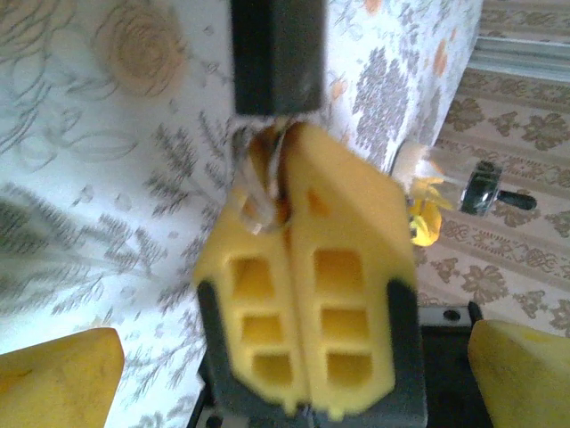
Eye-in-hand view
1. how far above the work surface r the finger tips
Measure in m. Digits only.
0.071
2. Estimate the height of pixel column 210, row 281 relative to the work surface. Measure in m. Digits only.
0.055
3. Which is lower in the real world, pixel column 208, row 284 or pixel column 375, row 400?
pixel column 208, row 284
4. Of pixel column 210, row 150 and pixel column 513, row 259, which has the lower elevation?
pixel column 210, row 150
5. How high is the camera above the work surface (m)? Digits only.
0.099
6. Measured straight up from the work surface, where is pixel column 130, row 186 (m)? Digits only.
0.000
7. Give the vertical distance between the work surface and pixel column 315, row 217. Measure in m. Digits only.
0.073
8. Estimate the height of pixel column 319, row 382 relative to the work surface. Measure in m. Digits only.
0.084
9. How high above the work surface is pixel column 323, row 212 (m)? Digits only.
0.075
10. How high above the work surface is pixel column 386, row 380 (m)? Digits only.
0.096
